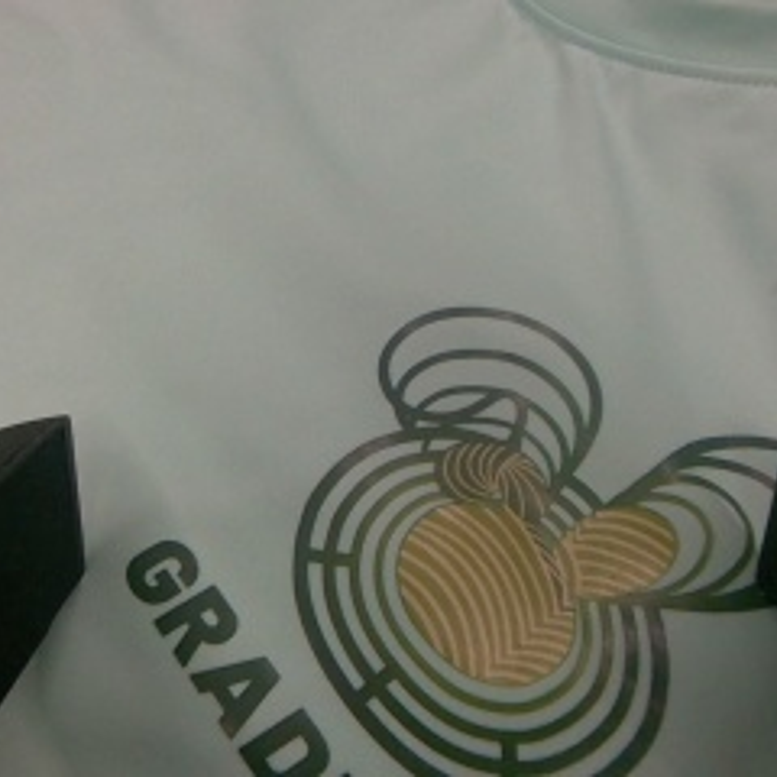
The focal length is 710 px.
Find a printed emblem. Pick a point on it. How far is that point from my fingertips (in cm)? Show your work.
Where the fingertips would meet: pixel (404, 429), depth ≈ 11.2 cm
Printed emblem: pixel (490, 581), depth ≈ 9.3 cm
Ahead = object depth − fingertip depth = 9.3 − 11.2 = -1.9 cm
Right of the fingertips ≈ 1.0 cm
Down from the fingertips ≈ 1.9 cm
Total distance = √(ahead² + right² + down²) = √((-1.9)² + 1.0² + 1.9²) = 2.9 cm
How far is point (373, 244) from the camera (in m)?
0.120
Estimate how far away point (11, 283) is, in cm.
11.6
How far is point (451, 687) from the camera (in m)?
0.087
